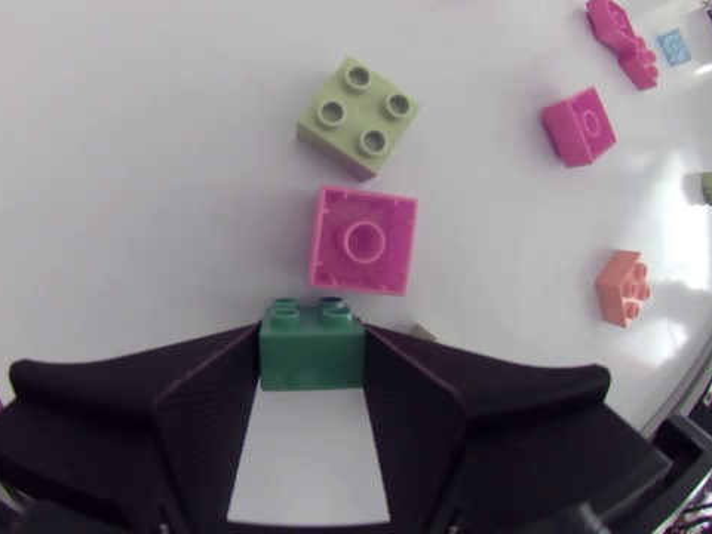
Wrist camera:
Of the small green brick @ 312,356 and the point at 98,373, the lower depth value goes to the point at 98,373.
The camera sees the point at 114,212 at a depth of 0.104 m.
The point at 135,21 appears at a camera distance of 0.093 m.
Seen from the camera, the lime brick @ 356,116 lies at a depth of 0.100 m.
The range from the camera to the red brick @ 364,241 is 0.107 m.
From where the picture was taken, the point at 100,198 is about 0.102 m away.
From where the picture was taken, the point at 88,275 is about 0.105 m away.
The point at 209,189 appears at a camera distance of 0.112 m.
